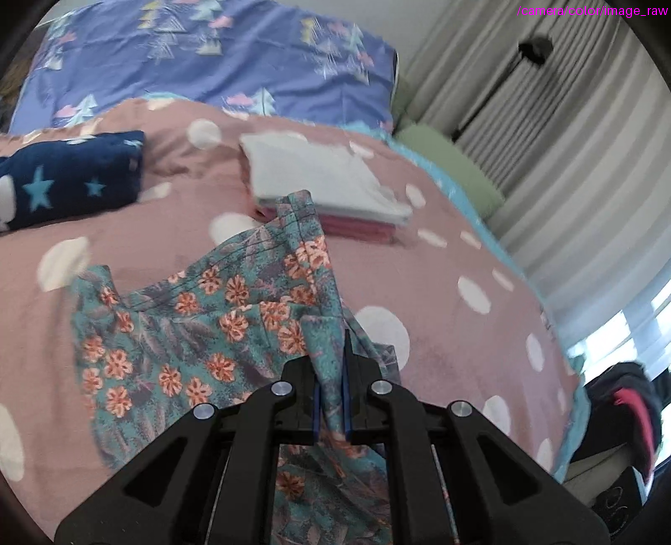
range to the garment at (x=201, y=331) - 5.5 in
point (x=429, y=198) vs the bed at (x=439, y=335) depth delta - 14.9 in
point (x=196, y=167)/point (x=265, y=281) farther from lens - point (x=196, y=167)
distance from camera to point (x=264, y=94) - 26.6 in
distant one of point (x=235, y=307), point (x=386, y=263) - point (x=386, y=263)
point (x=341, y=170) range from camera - 16.1 in
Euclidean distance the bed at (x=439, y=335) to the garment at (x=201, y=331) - 9.5 in
